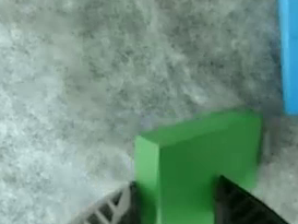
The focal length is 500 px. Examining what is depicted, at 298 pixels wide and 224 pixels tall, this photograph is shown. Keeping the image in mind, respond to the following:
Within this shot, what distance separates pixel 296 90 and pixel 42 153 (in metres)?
0.071

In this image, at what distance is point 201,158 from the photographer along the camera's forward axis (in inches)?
4.73

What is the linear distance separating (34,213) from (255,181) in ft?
0.211

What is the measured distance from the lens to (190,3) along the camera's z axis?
124 mm

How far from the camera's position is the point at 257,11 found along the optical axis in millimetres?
123

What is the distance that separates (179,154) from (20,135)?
48mm

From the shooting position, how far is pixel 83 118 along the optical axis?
13.6 centimetres

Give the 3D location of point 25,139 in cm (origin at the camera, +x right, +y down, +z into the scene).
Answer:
(-3.4, 0.8, 13.9)

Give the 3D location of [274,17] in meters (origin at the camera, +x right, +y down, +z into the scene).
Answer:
(0.031, -0.023, 0.123)

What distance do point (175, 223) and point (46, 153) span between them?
0.139 ft

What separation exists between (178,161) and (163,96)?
0.023m

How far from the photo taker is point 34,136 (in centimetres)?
13.9

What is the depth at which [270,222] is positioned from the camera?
0.353 feet

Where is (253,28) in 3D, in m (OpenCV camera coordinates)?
(0.026, -0.021, 0.124)

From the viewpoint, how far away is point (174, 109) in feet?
0.439

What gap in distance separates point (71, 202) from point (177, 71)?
4.9 centimetres

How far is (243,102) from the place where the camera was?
0.426 ft

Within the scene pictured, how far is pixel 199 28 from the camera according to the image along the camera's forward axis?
126 millimetres
